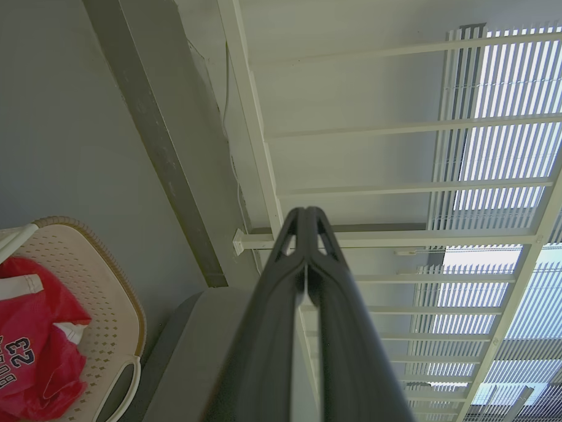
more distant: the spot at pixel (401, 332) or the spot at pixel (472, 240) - The spot at pixel (401, 332)
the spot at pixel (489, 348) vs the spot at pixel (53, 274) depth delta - 29.6 inches
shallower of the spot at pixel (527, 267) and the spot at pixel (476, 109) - The spot at pixel (476, 109)
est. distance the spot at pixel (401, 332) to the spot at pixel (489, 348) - 13.9 inches
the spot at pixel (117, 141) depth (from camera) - 25.0 inches
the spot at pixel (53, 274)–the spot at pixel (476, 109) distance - 40.0 inches
